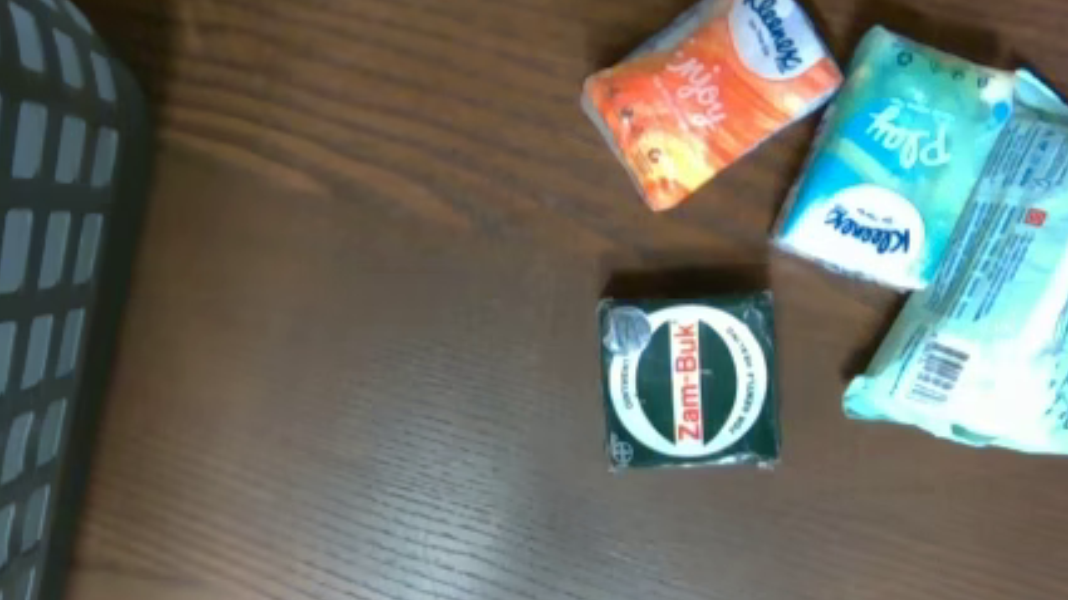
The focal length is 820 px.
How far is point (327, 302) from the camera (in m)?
0.339
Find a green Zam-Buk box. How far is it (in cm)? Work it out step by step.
Location: (689, 350)
Edge pixels: (603, 385), (774, 379)
Apparent size = sqrt((774 - 603)^2 + (385 - 379)^2) = 171 px
Real size: about 6.0 cm
Depth = focal length * real size / apparent size = 820 * 6.0 / 171 = 28.8 cm
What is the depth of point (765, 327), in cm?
28.8
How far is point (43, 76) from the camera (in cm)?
24.4
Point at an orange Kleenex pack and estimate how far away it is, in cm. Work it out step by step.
Location: (735, 74)
Edge pixels: (613, 149), (806, 18)
Apparent size = sqrt((806 - 613)^2 + (149 - 18)^2) = 233 px
Real size: about 7.4 cm
Depth = focal length * real size / apparent size = 820 * 7.4 / 233 = 26.0 cm
